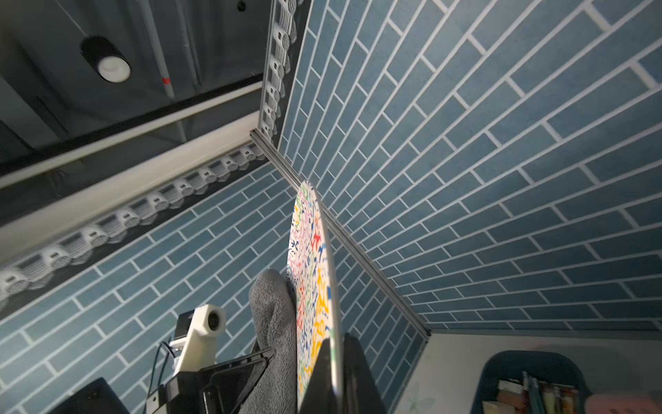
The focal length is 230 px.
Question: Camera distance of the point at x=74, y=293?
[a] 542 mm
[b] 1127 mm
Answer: a

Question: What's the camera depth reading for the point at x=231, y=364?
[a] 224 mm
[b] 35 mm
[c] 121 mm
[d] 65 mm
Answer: a

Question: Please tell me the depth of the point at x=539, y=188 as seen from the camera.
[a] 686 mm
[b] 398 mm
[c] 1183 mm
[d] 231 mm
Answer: b

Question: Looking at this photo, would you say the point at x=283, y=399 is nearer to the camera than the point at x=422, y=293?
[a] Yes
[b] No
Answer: a

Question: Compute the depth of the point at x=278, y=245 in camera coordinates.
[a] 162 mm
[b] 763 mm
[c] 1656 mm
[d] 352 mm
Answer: b

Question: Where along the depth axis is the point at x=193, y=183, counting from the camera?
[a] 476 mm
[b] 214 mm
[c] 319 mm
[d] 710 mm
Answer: d

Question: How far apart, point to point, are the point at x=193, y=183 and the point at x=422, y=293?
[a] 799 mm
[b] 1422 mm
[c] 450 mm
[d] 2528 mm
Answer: a

